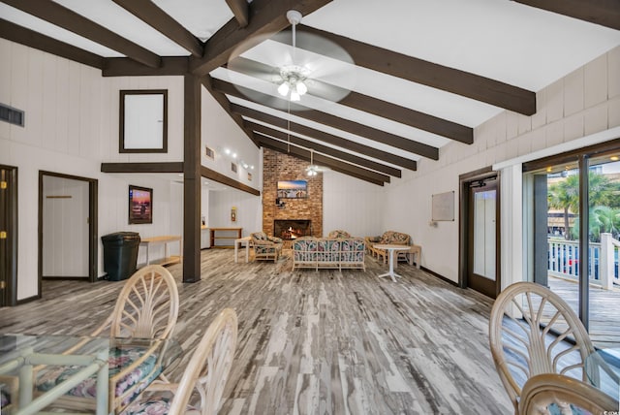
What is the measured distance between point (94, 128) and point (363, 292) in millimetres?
5663

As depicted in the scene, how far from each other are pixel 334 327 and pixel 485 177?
11.1 feet

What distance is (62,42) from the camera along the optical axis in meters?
4.45

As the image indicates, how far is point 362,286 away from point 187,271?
3.26 meters

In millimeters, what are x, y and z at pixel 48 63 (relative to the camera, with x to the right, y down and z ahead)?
(-4095, -2256, 4277)

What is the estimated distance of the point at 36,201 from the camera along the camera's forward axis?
163 inches

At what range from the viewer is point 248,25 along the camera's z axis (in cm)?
347

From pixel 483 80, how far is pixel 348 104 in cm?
198

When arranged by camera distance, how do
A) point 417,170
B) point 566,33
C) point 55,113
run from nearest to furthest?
point 566,33 → point 55,113 → point 417,170

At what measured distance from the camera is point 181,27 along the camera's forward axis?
4035 mm

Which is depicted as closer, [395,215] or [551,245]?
[551,245]

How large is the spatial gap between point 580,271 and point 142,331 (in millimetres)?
3898

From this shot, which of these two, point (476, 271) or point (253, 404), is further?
point (476, 271)

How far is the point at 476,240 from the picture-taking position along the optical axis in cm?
475

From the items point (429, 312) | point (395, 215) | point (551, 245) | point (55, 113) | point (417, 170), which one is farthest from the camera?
point (395, 215)

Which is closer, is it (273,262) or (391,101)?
(391,101)

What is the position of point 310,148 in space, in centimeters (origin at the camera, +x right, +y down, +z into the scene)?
(2, -192, 894)

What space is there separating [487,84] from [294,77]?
236cm

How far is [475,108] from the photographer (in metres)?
3.97

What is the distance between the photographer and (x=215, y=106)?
6375 mm

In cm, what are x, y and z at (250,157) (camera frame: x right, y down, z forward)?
(-210, -176, 962)

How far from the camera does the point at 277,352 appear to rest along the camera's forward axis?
2535 mm

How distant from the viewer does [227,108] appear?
7211mm
